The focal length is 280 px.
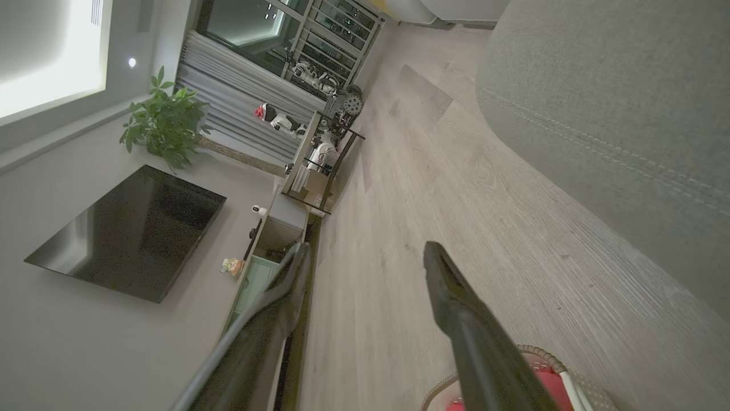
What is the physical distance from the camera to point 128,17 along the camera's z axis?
279.1 centimetres

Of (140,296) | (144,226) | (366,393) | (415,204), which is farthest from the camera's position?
(144,226)

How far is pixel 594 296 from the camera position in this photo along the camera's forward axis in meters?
0.47

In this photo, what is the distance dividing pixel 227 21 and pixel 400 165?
3.41m

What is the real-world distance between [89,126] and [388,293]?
3237 millimetres

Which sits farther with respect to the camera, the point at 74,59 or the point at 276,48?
the point at 276,48

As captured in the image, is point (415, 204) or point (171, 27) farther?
point (171, 27)

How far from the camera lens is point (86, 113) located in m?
2.71

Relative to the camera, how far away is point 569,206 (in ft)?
1.88

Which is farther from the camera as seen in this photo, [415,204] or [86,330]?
[86,330]

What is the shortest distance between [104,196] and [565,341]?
2754mm

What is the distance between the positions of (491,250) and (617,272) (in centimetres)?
27.6

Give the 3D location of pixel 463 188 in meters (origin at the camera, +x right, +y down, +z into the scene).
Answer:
(0.319, -0.057, 0.923)

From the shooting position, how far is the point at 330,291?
1725mm

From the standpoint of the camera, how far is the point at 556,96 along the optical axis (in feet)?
0.83

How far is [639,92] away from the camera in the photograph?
7.18 inches

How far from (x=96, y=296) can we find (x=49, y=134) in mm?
1763

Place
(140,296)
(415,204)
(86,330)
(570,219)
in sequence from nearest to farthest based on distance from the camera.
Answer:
(570,219)
(415,204)
(86,330)
(140,296)

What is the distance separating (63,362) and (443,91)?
228.3 centimetres

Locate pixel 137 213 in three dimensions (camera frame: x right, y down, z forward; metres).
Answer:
(-1.673, 0.053, 2.082)

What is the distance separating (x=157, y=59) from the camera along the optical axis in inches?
131.23

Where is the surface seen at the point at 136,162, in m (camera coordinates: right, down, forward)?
(-2.074, -0.401, 2.556)

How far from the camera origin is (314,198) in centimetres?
251.0
